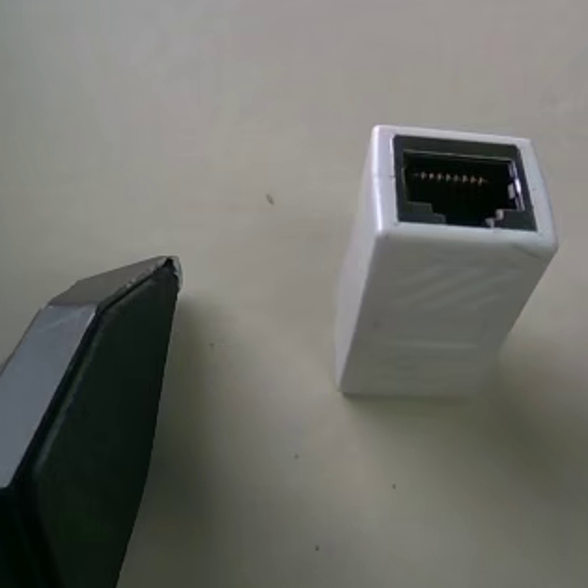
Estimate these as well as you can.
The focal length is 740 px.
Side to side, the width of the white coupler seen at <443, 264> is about 2.4cm.
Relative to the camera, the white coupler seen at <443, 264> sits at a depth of 8.5cm.
